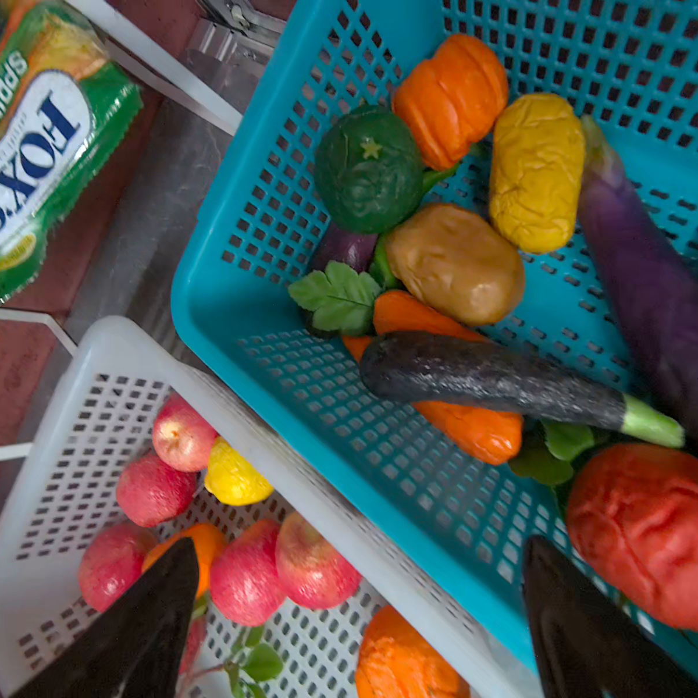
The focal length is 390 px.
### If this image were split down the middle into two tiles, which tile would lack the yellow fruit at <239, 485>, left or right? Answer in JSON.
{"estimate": "right"}

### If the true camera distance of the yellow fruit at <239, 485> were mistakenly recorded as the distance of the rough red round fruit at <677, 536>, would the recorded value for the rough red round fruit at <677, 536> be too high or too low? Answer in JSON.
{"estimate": "too high"}

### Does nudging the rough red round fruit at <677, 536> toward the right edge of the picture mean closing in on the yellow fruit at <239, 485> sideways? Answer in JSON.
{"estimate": "no"}

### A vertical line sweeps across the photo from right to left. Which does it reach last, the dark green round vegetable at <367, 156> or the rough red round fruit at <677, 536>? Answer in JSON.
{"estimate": "the dark green round vegetable"}

